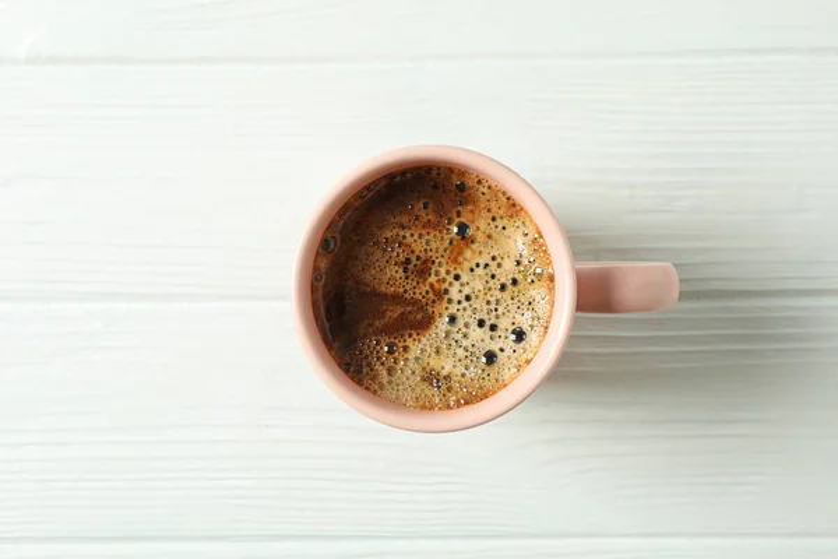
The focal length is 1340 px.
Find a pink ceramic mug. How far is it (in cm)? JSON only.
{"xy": [567, 291], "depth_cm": 41.1}
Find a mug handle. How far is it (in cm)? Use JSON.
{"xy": [626, 287], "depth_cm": 41.6}
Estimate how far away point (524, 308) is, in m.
0.442
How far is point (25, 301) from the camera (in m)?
0.477
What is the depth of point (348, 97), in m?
0.473
